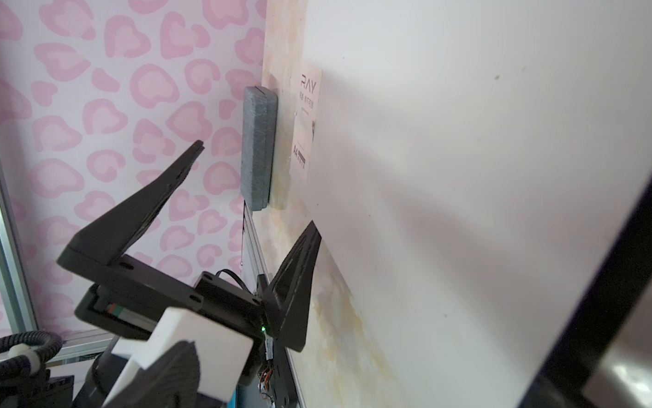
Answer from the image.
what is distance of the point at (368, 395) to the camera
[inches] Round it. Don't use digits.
Eight inches
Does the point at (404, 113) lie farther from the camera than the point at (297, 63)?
No
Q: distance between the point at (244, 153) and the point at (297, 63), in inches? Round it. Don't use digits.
Seven inches
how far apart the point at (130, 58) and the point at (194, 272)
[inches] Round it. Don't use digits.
Seventeen inches
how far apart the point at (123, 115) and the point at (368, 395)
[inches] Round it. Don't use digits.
Twenty-two inches
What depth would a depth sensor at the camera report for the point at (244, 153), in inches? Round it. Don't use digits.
Eighteen inches
